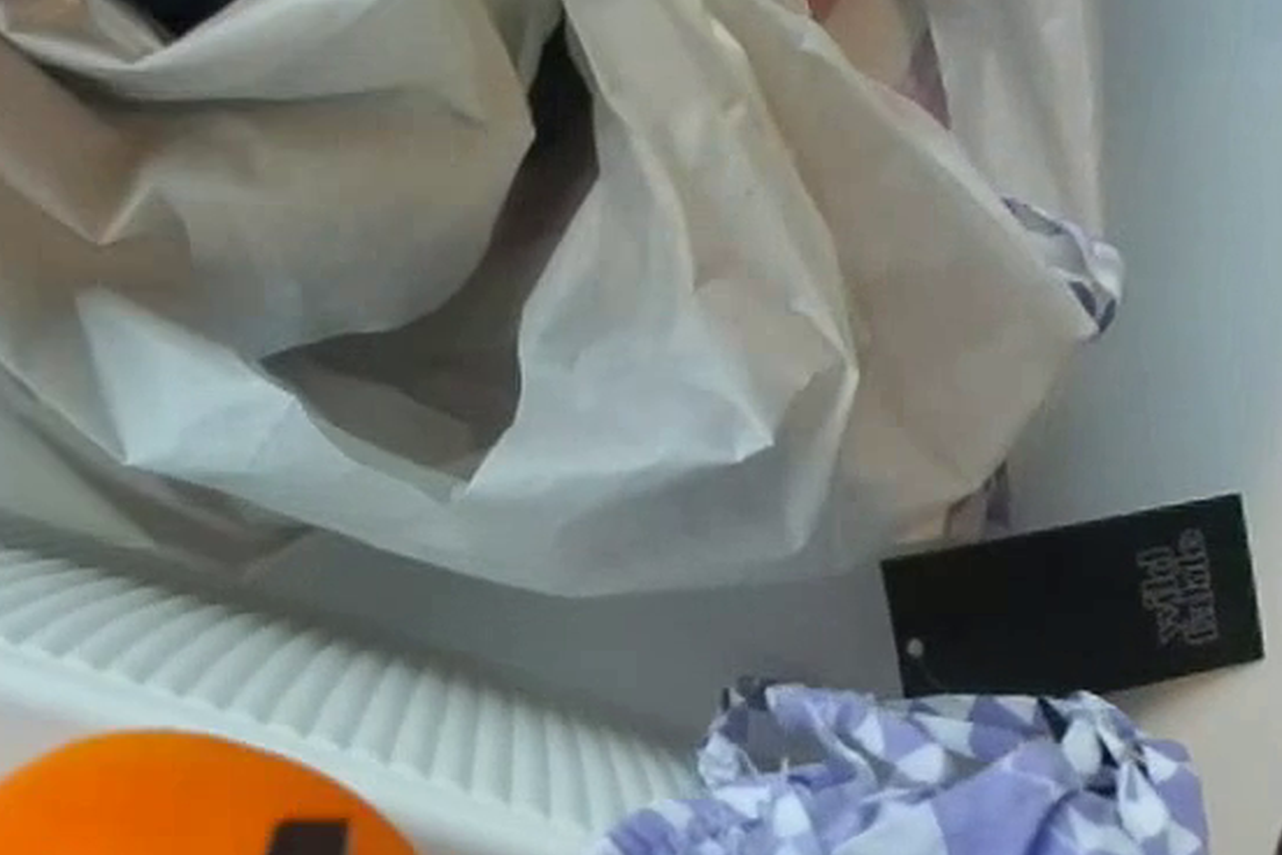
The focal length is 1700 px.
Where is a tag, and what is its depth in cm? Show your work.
Pixel: (1102, 605)
Opposite edges: (897, 645), (1253, 576)
Size in the image = sqrt((1253 - 897)^2 + (645 - 576)^2) = 363 px
Actual size: about 8.5 cm
Depth = focal length * actual size / size in the image = 1700 * 8.5 / 363 = 39.8 cm
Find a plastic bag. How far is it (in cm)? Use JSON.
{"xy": [224, 286], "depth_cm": 33.9}
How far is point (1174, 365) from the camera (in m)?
0.398
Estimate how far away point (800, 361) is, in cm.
29.2
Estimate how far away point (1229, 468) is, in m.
0.399
